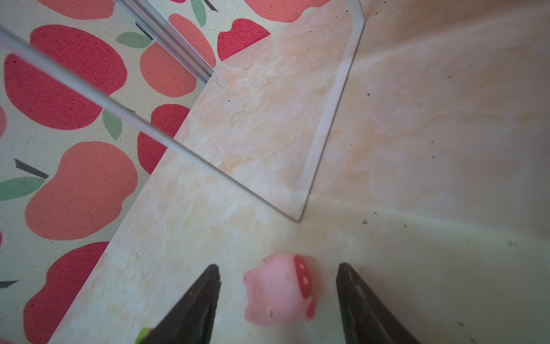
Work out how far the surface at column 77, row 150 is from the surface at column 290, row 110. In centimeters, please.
43.9 cm
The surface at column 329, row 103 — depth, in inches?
6.9 in
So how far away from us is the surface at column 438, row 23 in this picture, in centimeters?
14.6 cm
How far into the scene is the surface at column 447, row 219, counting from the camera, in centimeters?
9.2 cm
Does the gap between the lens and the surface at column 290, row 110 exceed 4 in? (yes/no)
Yes
